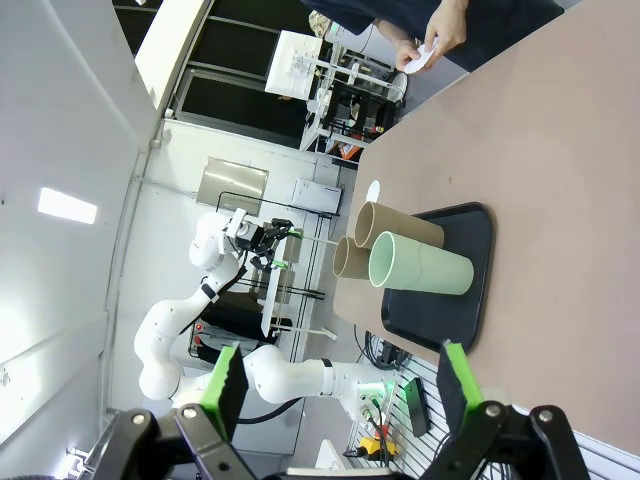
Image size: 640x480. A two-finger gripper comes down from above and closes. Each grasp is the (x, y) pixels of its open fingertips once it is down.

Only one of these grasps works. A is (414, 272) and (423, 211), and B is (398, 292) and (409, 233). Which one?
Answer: B

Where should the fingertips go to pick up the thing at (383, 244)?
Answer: [[397, 291], [407, 233]]

